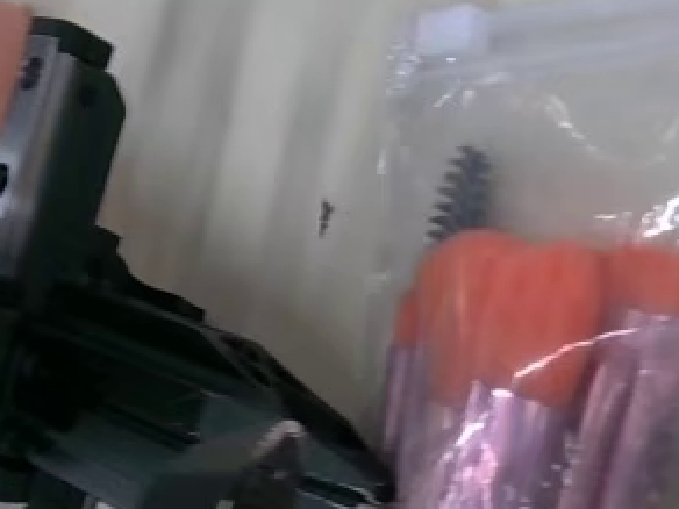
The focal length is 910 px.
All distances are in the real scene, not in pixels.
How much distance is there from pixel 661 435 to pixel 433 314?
0.035 m

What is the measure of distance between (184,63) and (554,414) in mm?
153

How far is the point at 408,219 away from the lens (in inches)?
5.97

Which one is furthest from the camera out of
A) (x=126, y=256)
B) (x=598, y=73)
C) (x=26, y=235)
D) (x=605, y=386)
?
(x=126, y=256)

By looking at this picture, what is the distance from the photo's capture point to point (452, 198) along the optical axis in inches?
5.51

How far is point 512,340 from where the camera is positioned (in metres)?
0.108

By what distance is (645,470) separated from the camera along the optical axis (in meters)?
0.097

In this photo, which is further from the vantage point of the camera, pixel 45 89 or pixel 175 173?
pixel 175 173

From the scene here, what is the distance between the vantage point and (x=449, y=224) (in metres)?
0.138

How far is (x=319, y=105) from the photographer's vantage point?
0.591 ft

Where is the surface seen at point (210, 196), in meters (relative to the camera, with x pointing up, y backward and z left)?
(0.012, -0.211, 0.028)

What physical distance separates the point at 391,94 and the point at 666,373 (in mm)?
80

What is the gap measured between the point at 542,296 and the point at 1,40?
25.5 cm

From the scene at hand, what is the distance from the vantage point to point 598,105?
0.122 meters

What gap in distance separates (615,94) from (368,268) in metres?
0.055

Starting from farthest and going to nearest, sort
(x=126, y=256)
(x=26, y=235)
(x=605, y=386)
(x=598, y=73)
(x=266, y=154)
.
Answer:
(x=126, y=256), (x=266, y=154), (x=26, y=235), (x=598, y=73), (x=605, y=386)

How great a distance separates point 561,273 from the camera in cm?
10.8

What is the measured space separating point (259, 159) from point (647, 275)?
0.358ft

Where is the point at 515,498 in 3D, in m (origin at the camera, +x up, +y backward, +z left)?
(-0.029, -0.106, -0.021)

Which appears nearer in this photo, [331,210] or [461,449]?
[461,449]

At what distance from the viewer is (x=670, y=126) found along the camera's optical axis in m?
0.111

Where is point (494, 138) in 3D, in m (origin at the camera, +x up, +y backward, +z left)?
(0.017, -0.138, -0.023)

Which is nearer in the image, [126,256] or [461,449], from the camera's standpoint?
[461,449]
